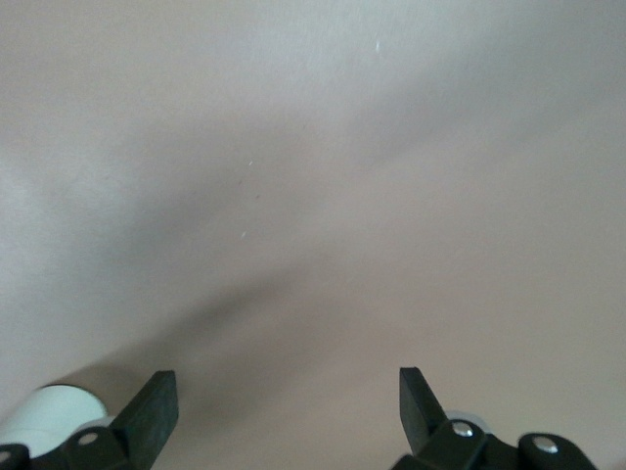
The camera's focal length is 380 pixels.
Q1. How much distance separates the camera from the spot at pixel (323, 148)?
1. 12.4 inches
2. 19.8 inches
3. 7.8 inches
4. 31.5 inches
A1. 1

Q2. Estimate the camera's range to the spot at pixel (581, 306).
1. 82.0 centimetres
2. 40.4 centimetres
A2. 2

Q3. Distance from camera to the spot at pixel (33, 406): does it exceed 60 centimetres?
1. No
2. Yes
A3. 1

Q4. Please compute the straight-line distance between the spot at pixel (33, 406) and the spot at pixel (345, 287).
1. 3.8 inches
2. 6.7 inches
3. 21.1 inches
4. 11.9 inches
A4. 4

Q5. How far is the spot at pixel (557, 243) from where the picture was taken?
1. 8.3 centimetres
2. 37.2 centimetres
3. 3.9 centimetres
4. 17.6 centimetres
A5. 2

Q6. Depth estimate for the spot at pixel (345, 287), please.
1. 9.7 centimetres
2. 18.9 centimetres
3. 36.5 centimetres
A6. 3

